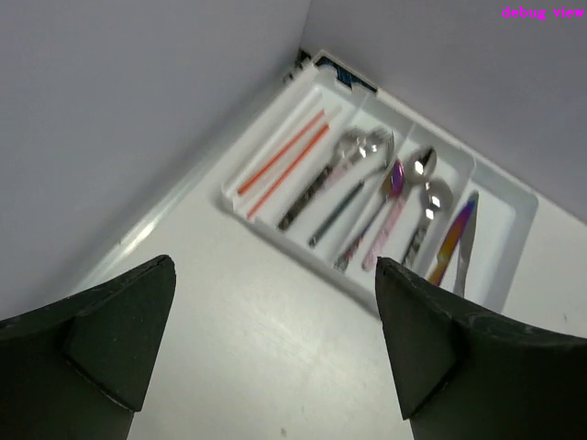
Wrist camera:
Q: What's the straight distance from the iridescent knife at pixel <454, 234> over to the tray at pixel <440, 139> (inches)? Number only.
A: 5.4
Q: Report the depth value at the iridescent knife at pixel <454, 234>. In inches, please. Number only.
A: 19.5
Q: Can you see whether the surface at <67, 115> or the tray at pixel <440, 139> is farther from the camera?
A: tray at pixel <440, 139>
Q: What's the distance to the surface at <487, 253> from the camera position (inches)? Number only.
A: 19.6
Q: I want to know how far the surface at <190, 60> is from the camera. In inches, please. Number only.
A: 13.9
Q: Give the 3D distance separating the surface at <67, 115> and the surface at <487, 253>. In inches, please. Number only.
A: 20.3
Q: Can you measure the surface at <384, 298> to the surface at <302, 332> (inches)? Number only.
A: 11.6
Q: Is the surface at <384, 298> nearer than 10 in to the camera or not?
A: yes
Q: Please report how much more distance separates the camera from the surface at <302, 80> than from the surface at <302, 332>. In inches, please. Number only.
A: 5.4
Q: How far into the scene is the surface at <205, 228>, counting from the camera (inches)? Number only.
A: 17.2
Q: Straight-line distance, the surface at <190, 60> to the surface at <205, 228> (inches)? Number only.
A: 7.4
